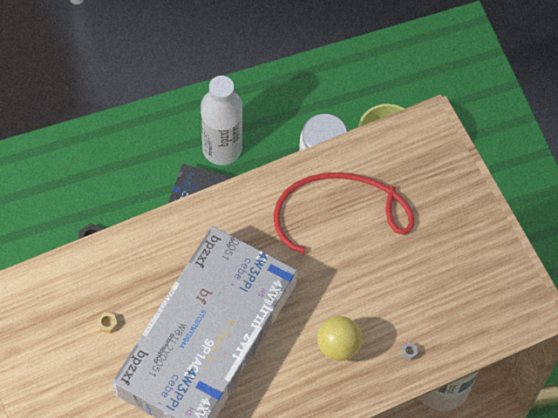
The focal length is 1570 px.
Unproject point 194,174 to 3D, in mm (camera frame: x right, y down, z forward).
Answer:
(-108, -44, 2016)

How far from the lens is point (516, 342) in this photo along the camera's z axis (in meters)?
1.420

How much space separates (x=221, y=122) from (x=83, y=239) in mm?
531

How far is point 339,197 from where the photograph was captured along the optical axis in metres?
1.477

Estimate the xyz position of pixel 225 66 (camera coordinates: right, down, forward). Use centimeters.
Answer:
(-10.2, -27.2, 300.5)

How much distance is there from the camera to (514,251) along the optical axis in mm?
1459

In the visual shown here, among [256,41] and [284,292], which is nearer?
[284,292]

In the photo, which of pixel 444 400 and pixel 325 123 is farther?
pixel 325 123

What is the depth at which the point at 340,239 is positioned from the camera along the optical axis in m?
1.458

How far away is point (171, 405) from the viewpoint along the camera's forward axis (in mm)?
1348

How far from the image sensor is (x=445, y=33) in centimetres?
215.3

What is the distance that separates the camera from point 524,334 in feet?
4.671

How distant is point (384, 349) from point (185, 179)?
65.7 centimetres

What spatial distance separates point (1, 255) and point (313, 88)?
0.470 m

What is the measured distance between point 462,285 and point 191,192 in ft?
2.083

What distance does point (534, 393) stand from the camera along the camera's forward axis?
1598 millimetres

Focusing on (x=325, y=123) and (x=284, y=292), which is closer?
(x=284, y=292)
